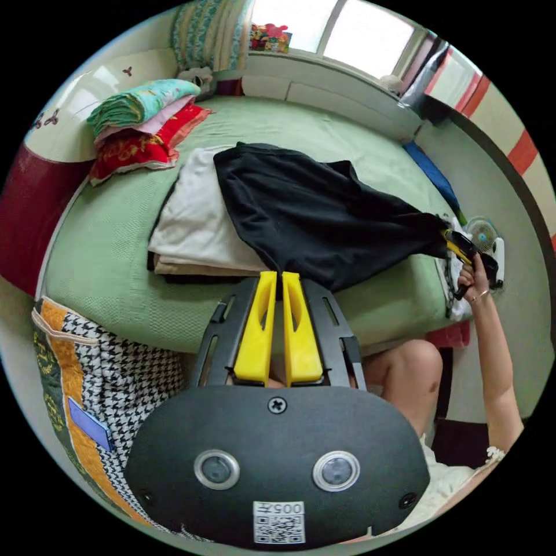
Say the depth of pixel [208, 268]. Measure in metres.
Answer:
0.283 m
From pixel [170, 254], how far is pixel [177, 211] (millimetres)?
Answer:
85 mm
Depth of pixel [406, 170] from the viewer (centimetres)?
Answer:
72.9 cm
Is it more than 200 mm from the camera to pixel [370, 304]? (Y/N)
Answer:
Y
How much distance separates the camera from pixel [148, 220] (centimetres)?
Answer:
32.4 cm
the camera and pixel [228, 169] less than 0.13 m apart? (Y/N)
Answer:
N
